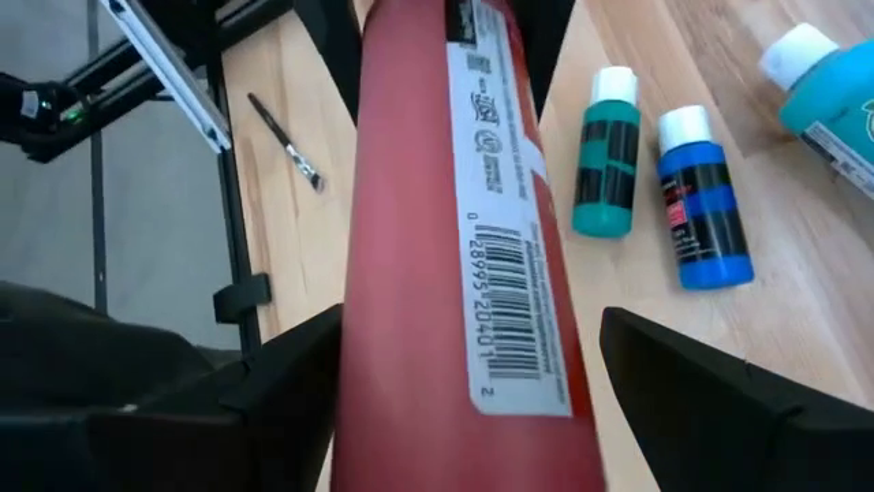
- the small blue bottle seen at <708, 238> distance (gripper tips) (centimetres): 17.6
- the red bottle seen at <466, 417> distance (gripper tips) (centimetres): 4.5
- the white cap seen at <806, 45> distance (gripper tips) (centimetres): 23.8
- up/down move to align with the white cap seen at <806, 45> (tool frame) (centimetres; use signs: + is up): 7.3
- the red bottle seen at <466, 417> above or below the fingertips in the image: below
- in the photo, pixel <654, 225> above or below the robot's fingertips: above
